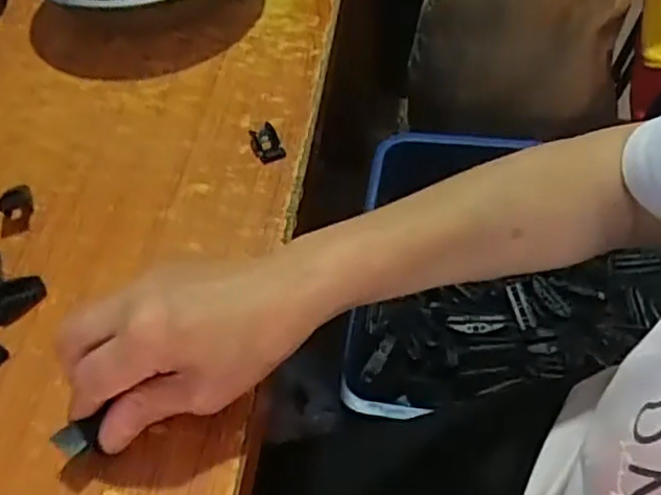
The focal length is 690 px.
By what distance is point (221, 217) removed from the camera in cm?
47.3

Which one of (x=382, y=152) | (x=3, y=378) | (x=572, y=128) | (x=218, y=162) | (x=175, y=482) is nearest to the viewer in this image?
(x=175, y=482)

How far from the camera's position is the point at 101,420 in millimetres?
362

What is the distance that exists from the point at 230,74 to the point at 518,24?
1.767 ft

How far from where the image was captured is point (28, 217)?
19.28 inches

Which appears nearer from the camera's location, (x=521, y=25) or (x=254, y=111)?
(x=254, y=111)

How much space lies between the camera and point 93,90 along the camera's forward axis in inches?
22.41

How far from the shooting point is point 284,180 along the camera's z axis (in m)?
0.488

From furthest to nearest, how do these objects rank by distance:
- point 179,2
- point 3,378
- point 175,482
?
point 179,2, point 3,378, point 175,482

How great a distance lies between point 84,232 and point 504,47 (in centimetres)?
72.0

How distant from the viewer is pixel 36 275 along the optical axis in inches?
17.94

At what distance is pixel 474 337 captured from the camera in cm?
78.4

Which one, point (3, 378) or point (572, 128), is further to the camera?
point (572, 128)

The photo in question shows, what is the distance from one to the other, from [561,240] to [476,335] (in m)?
0.412

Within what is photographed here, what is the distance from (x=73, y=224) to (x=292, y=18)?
0.265 m

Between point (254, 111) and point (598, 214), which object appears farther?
point (254, 111)

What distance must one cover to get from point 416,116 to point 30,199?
82.7 cm

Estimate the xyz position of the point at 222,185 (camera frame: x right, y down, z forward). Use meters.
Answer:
(-0.075, -0.045, 0.492)

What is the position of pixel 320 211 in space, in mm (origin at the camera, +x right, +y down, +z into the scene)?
(-14, -53, 999)

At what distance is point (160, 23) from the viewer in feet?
1.937

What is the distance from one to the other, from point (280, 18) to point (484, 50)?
1.571 ft

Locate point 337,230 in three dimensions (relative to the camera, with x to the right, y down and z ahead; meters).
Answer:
(0.005, -0.010, 0.388)

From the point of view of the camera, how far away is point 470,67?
104.1 cm
